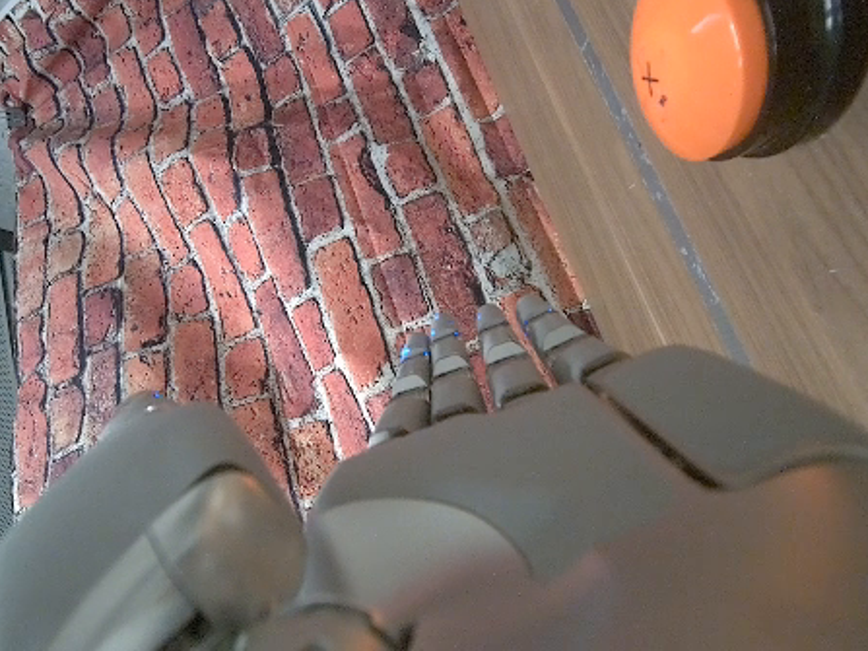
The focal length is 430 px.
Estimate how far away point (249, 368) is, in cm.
63.4
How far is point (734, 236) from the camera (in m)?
0.232
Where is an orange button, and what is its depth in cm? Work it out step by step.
Pixel: (696, 37)
Opposite edges: (632, 56), (767, 56)
Size in the image = 767 - 632 = 135 px
Real size: about 5.2 cm
Distance from the camera = focal length * real size / size in the image = 430 * 5.2 / 135 = 16.6 cm
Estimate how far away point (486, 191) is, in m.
0.585
